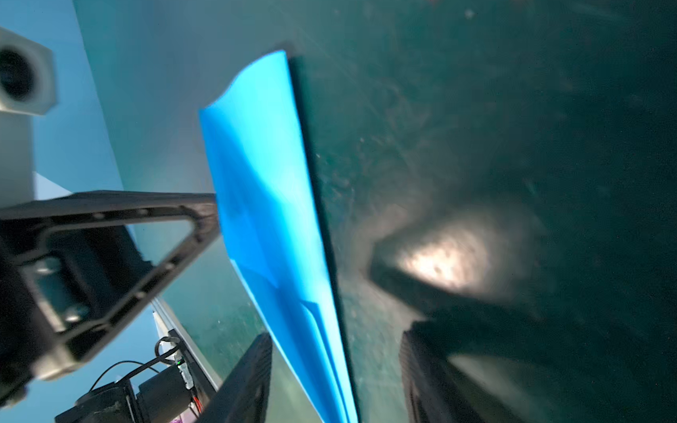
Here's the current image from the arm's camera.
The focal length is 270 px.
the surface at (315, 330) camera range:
5.1 inches.
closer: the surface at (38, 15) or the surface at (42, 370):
The surface at (42, 370).
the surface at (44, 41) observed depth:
17.3 inches.
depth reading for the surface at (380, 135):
3.2 inches.
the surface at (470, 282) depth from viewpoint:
3.0 inches.
